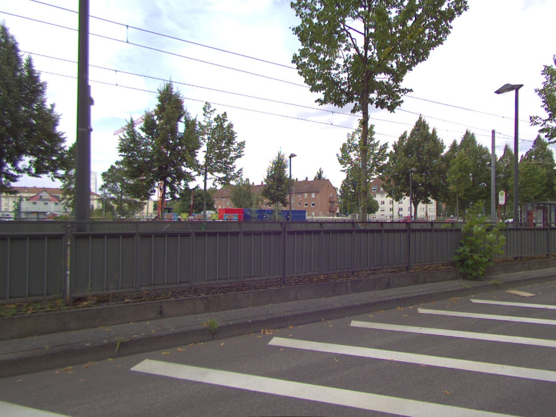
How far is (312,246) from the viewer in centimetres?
563

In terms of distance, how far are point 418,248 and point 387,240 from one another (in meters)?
0.86

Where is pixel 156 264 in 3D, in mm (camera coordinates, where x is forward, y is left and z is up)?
(4487, 1571, -701)

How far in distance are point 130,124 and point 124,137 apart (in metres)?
0.96

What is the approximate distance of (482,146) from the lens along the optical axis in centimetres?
4540

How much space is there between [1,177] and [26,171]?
139cm

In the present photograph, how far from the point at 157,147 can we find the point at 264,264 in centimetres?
2195

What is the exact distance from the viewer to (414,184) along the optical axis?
136 ft

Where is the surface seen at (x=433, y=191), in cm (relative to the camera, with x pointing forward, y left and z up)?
(4360, -2022, 210)

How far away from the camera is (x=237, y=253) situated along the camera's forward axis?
197 inches

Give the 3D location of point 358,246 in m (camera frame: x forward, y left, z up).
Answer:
(6.12, -1.45, -0.66)

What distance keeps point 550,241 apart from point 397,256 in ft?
20.8

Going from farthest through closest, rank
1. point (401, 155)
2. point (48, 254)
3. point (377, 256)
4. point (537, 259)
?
point (401, 155), point (537, 259), point (377, 256), point (48, 254)

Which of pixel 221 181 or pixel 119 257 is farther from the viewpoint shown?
pixel 221 181

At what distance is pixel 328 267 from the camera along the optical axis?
5.79m

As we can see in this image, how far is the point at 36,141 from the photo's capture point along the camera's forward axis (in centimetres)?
2368

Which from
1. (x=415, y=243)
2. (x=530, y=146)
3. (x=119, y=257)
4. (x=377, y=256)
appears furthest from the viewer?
(x=530, y=146)

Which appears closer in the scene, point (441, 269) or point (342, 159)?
point (441, 269)

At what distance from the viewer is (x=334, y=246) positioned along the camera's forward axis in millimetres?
5889

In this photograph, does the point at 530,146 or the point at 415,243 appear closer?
the point at 415,243

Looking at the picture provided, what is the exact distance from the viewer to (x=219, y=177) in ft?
58.2

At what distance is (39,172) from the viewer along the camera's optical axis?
922 inches

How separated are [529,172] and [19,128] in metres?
40.2
